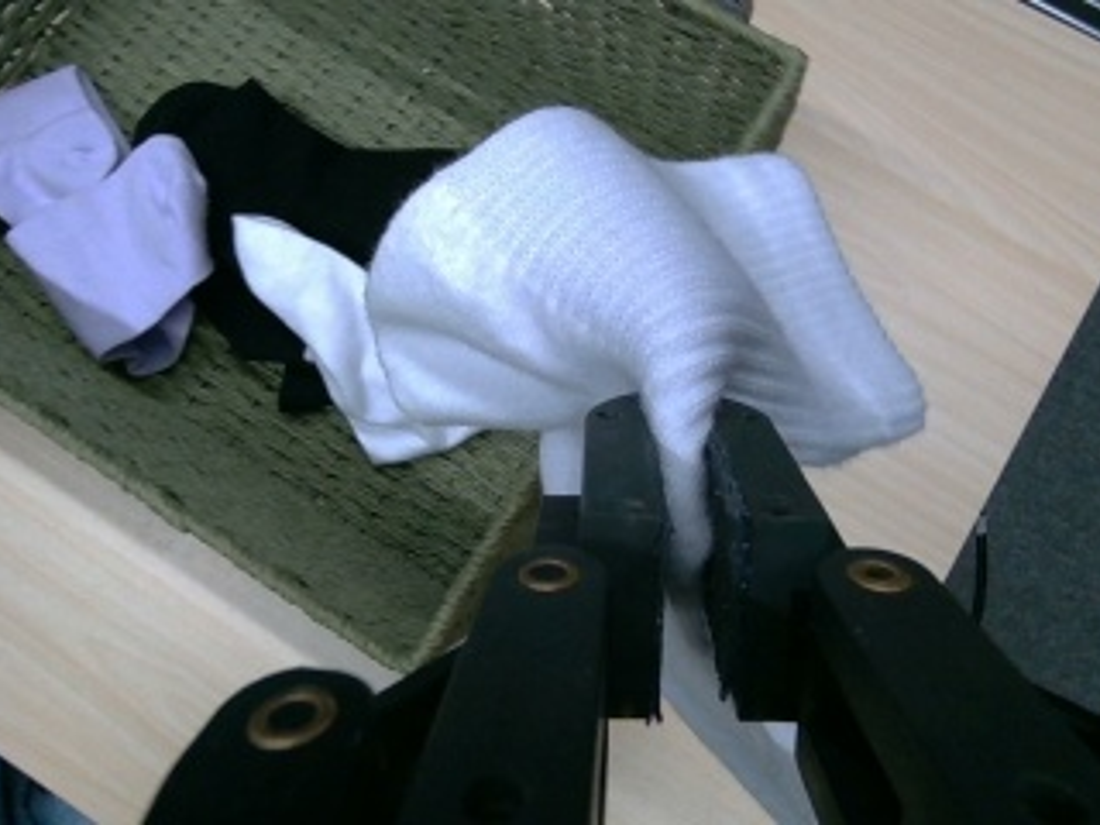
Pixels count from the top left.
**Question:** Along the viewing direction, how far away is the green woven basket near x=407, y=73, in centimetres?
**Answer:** Approximately 39.9 centimetres.

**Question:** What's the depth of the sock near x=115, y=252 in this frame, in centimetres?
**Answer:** Approximately 35.4 centimetres.

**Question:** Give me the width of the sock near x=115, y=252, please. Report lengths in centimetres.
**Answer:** Approximately 7.7 centimetres.

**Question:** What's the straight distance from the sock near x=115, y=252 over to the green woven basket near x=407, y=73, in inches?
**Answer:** Approximately 6.8 inches.

